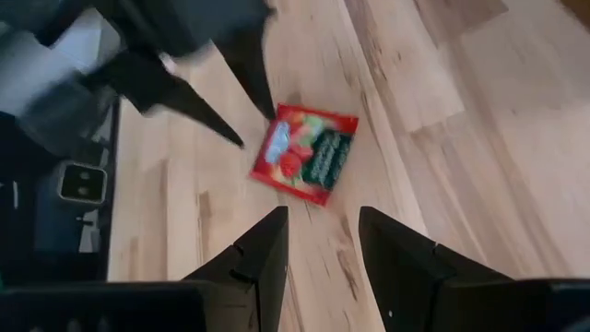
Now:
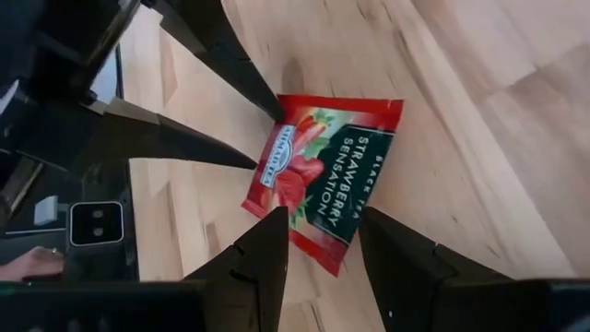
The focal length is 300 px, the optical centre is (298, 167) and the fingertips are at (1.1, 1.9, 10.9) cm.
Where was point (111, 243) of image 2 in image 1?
[92, 203]
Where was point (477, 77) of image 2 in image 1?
[397, 122]
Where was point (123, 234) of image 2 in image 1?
[104, 198]
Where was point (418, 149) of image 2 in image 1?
[364, 153]
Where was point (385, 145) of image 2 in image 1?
[349, 142]
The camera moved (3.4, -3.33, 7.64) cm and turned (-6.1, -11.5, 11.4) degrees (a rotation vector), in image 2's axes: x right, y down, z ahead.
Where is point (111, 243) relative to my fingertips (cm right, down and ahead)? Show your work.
Same point in image 1: (92, 203)
Lens distortion: small
Without the rotation = (92, 203) rotated by (6.1, 11.5, -11.4) degrees = (179, 199)
Parallax in x = 179 − 111 = 68 px
Pixels from centre = 179 − 298 = -119 px
Depth = (focal length × move right − pixels from centre × move ahead) ÷ parallax = (300 × 3.4 − (-119) × 7.64) ÷ 68 = (1020 − (-909.16)) ÷ 68 = 1929.16 ÷ 68 = 28.4 cm
Right of the camera ≈ -18.0 cm
Down from the camera ≈ 7.3 cm
From the fingertips = (right, down, depth) − fingertips = (-18.0, 7.3, 28.4) − (1.1, 1.9, 10.9) = (-19.1, 5.4, 17.5) cm
Between the fingers? no
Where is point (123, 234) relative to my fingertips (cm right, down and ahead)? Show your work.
Same point in image 1: (104, 198)
Lens distortion: small
Without the rotation = (104, 198) rotated by (6.1, 11.5, -11.4) degrees = (187, 193)
Parallax in x = 187 − 123 = 64 px
Pixels from centre = 187 − 298 = -111 px
Depth = (focal length × move right − pixels from centre × move ahead) ÷ parallax = (300 × 3.4 − (-111) × 7.64) ÷ 64 = (1020 − (-848.04)) ÷ 64 = 1868.04 ÷ 64 = 29.2 cm
Right of the camera ≈ -17.2 cm
Down from the camera ≈ 6.6 cm
From the fingertips = (right, down, depth) − fingertips = (-17.2, 6.6, 29.2) − (1.1, 1.9, 10.9) = (-18.3, 4.7, 18.3) cm
Between the fingers? no
